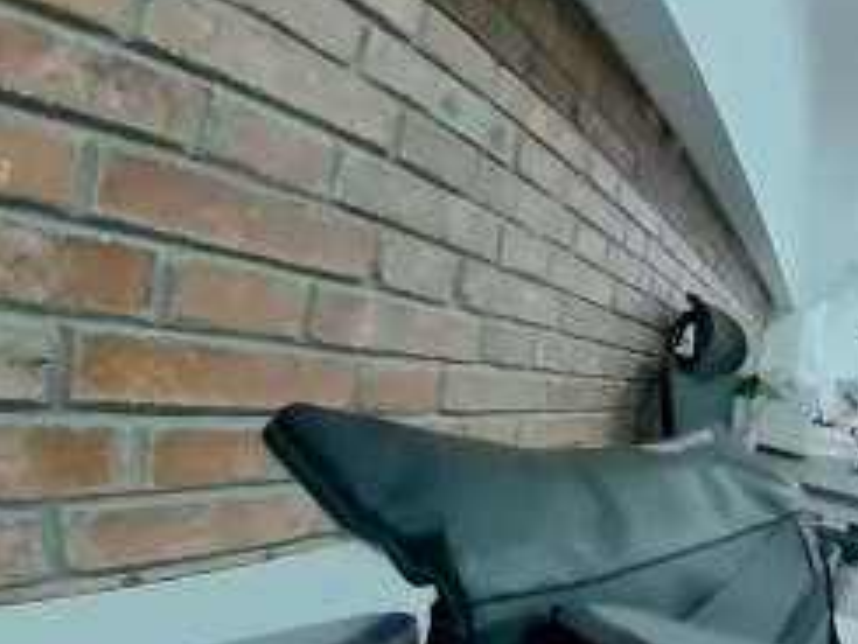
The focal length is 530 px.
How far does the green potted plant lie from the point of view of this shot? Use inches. 59.0 inches
